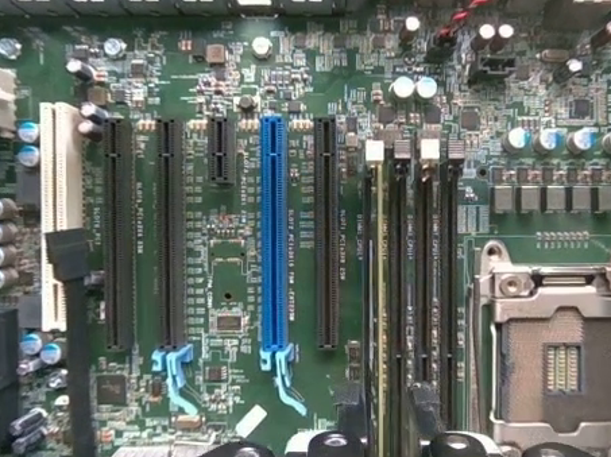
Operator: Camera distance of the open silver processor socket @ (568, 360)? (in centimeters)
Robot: 20.6 cm
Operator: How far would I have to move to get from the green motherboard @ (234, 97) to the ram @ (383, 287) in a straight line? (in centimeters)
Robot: 9.7 cm
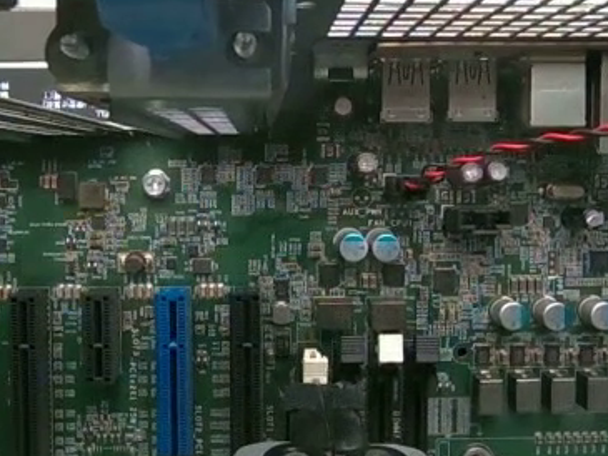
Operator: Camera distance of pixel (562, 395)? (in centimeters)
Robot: 19.3 cm
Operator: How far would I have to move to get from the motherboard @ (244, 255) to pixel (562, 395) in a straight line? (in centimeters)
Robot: 9.9 cm
